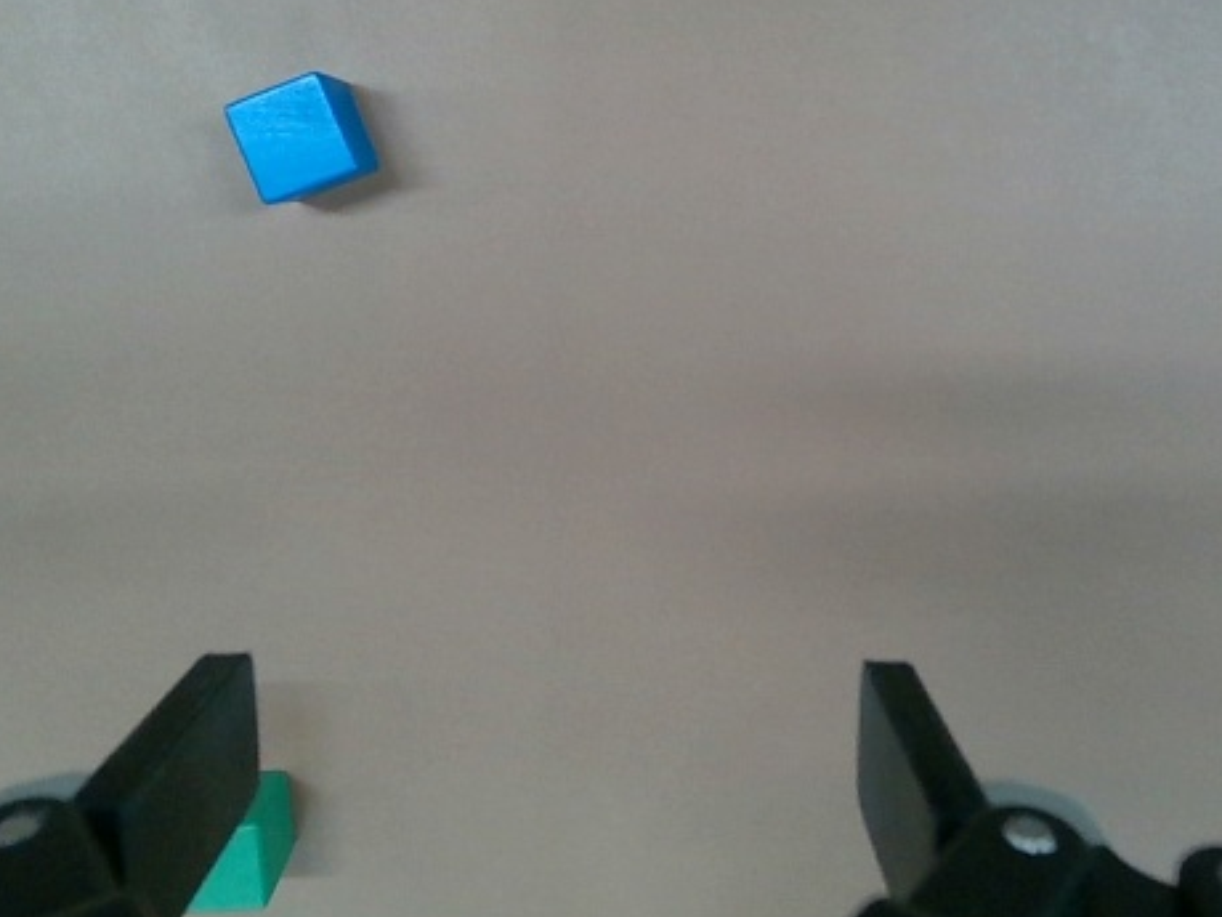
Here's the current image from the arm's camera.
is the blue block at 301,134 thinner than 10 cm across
yes
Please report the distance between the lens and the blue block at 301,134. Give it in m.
Seen from the camera, the blue block at 301,134 lies at a depth of 0.48 m.
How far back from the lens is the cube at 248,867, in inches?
Measured from the camera, the cube at 248,867 is 21 in away.
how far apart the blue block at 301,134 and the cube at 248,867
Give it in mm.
A string stretched from the blue block at 301,134 to the cube at 248,867 would measure 382 mm.
